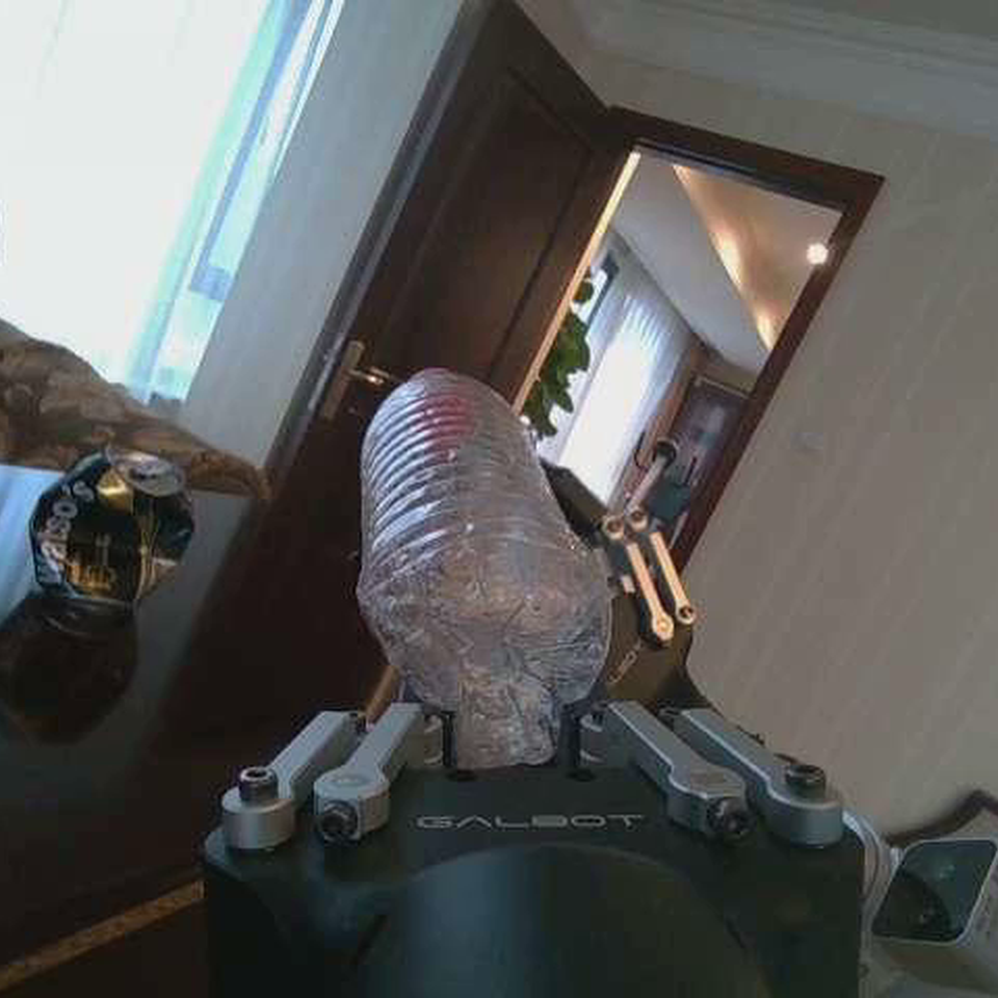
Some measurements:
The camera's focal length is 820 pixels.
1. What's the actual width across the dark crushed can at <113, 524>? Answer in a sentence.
That'd be about 9.6 cm.
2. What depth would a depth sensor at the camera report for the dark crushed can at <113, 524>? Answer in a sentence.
I'd say 51.9 cm.
